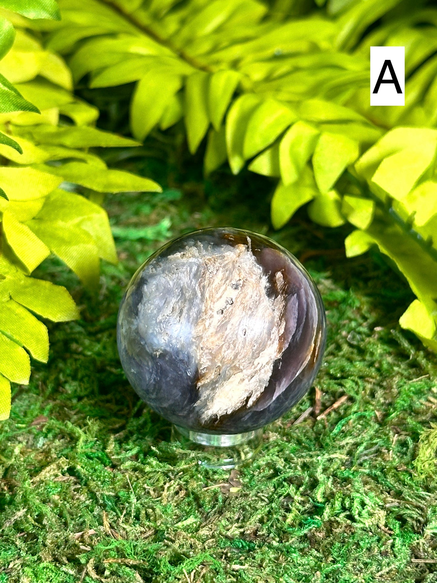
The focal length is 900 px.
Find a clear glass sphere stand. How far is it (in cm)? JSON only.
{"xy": [220, 447], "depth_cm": 26.8}
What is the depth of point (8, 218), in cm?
27.8
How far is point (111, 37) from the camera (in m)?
0.35
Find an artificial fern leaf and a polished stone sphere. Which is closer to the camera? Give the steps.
Artificial fern leaf: pixel (101, 178), depth ≈ 30.0 cm
Polished stone sphere: pixel (222, 332), depth ≈ 23.3 cm
Depths: 23.3 < 30.0
Closer: polished stone sphere
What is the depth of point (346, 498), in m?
0.26
